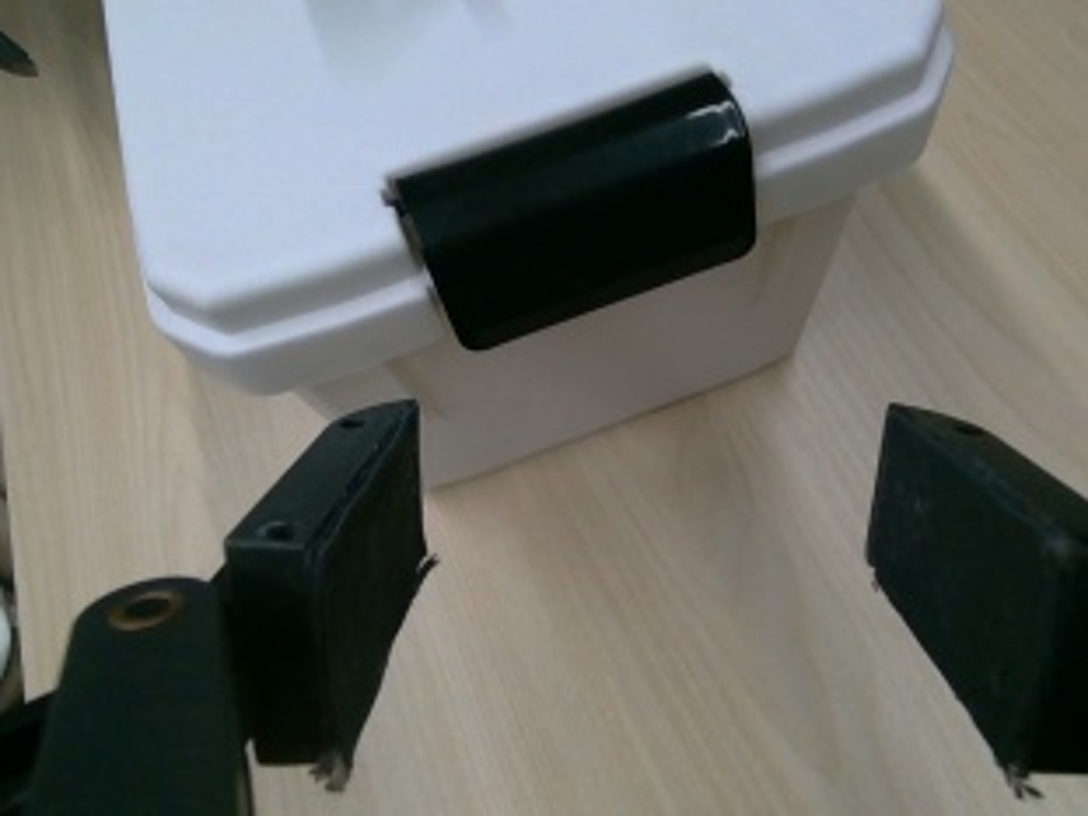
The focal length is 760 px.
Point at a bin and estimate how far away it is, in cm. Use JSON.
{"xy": [495, 187], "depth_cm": 14.6}
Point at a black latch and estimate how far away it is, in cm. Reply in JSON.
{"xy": [554, 225], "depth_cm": 14.6}
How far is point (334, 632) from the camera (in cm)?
7.1
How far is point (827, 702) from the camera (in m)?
0.234
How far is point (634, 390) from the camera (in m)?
0.254
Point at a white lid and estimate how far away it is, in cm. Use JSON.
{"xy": [309, 85], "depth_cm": 16.0}
